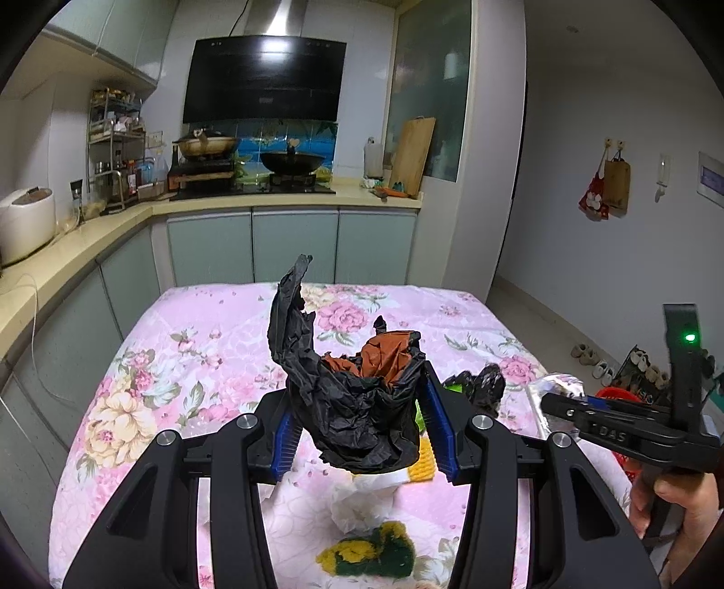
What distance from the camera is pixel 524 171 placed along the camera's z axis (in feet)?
6.45

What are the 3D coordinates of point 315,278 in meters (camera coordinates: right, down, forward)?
(-0.207, -0.100, 1.234)

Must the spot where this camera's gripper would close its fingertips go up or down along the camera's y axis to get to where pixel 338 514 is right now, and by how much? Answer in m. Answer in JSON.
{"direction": "down", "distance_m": 0.142}

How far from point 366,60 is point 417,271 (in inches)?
52.59

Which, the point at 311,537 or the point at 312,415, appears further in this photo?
the point at 311,537

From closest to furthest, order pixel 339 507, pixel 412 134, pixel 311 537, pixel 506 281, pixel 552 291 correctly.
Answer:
pixel 311 537 < pixel 339 507 < pixel 412 134 < pixel 552 291 < pixel 506 281

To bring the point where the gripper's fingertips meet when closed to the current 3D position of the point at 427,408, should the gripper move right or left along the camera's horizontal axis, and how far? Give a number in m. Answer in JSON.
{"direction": "right", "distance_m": 0.025}

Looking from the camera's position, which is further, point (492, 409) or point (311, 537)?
point (492, 409)

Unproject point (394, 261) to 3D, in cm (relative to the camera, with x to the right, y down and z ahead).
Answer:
(15.9, -19.0, 133.9)

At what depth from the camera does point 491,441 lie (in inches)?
2.57

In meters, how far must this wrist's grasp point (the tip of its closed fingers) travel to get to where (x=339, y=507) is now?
0.15

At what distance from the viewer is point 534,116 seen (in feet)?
5.51

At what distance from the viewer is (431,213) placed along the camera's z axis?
116.6 cm

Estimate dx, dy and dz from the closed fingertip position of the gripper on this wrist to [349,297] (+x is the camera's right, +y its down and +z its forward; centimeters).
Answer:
(-2.1, -4.1, 36.9)

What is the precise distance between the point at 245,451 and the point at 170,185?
1.62 m

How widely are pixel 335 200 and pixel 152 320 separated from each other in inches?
35.40

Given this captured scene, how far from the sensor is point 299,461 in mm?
228

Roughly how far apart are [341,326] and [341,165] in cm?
140.5

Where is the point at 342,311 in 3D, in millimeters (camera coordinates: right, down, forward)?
(-31, 17, 462)

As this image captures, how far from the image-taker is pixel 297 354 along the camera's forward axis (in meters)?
0.10

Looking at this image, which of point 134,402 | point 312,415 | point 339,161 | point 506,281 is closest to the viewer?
point 312,415

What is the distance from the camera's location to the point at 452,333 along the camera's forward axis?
0.44 metres

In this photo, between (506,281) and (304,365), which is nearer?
(304,365)

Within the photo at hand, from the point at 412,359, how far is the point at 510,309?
2304 millimetres

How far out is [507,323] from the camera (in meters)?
1.85

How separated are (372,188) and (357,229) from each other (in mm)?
440

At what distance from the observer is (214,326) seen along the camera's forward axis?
0.38 m
